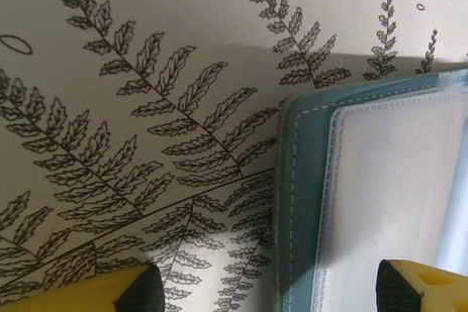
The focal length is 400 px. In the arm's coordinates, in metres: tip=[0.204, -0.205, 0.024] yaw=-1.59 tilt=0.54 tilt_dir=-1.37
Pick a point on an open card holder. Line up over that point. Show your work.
Open card holder: at (409, 185)
Where the gripper would land: (268, 278)
Offset right in the picture ≈ 0.048 m
Offset up in the picture ≈ 0.012 m
Picture right, in the arm's axes = (cos(yaw), sin(yaw)) = (cos(-1.59), sin(-1.59)) = (-0.019, -1.000)
Picture up, in the arm's axes = (-sin(yaw), cos(yaw)) = (1.000, -0.019)
Move = offset right × picture right + offset up × picture up = 0.048 × (-0.019, -1.000) + 0.012 × (1.000, -0.019) = (0.011, -0.048) m
Goal = tip + move = (0.204, -0.205) + (0.011, -0.048) = (0.215, -0.253) m
Distance to move = √(0.011² + (-0.048)²) = 0.049 m
Lined up before moving (within 0.02 m)? 0.049 ≥ 0.02, so no
